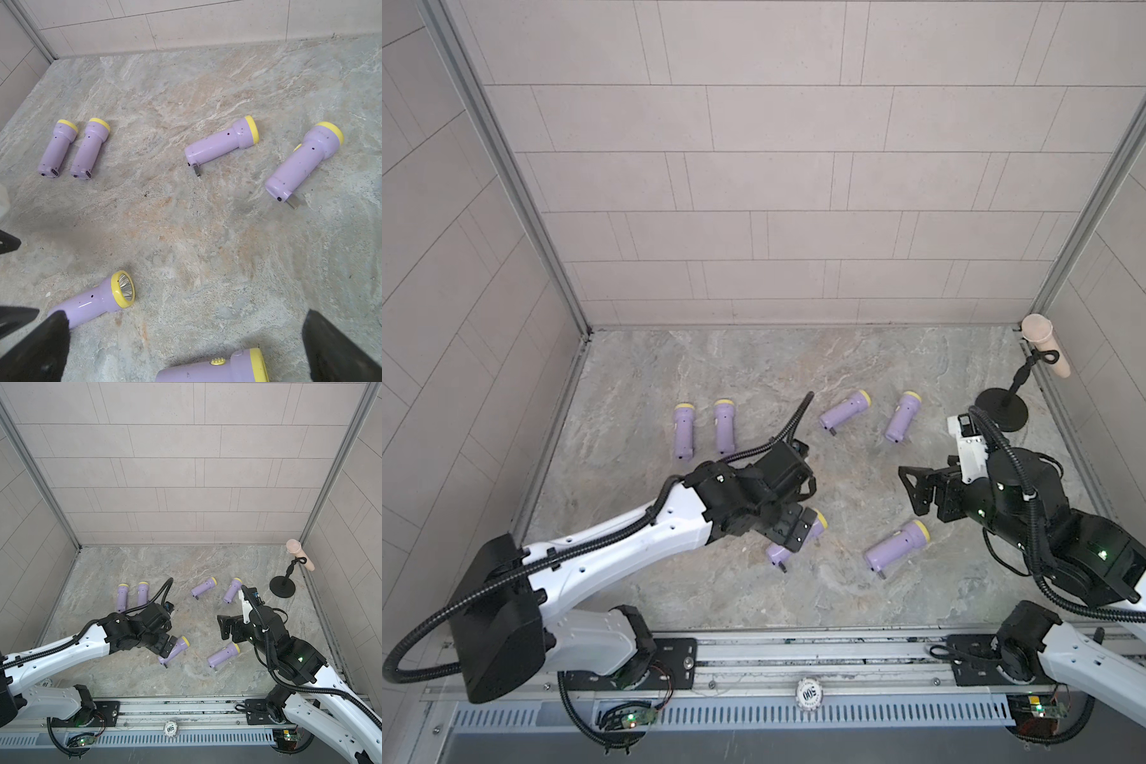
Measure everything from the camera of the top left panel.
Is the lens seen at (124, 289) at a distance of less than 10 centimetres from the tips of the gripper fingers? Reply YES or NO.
NO.

